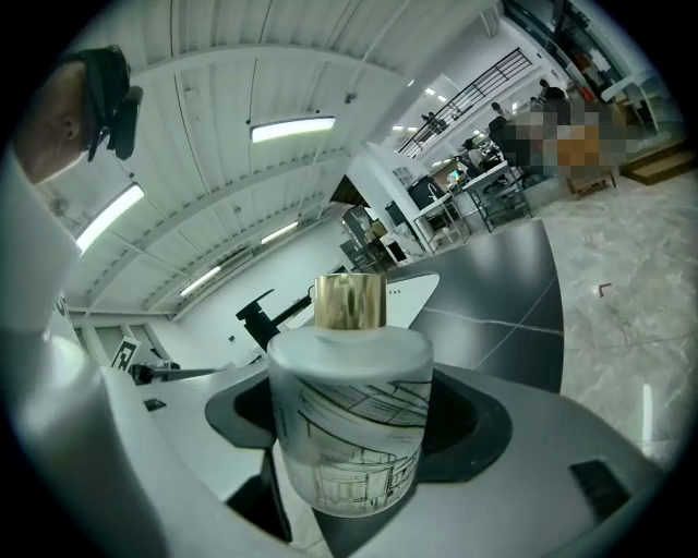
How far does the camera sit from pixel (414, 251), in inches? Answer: 127.3
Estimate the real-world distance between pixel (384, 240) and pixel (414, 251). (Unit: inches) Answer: 26.7
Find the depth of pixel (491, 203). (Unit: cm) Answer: 186.9
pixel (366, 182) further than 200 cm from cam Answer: Yes.
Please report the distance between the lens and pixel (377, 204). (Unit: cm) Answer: 382.6
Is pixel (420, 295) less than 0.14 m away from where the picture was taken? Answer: No.
